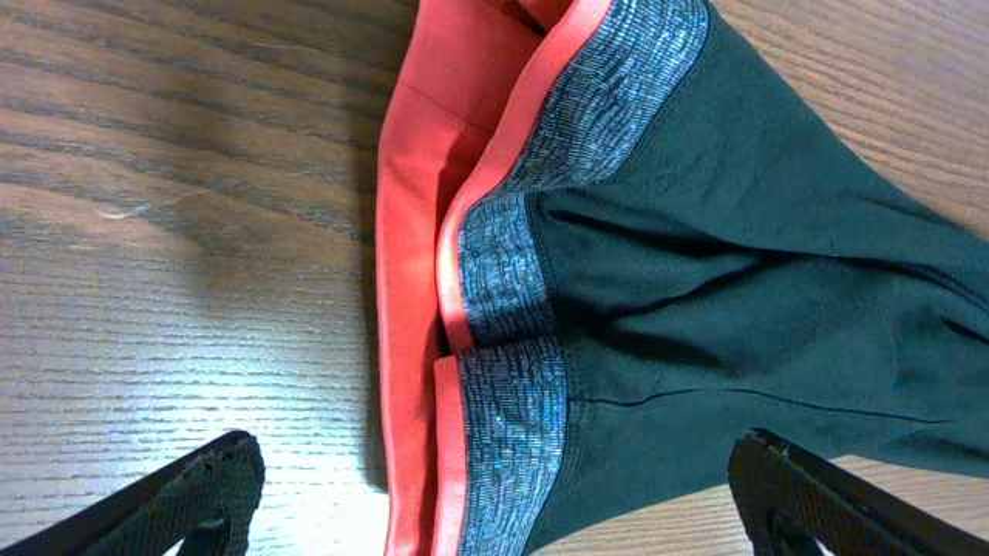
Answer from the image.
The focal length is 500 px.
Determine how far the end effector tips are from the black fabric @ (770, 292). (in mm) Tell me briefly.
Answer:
194 millimetres away.
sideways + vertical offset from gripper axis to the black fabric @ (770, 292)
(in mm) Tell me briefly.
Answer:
It's 130 millimetres to the right and 38 millimetres down.
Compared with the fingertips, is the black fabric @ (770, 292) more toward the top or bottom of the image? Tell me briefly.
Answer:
The black fabric @ (770, 292) is closer to the top edge than the fingertips.
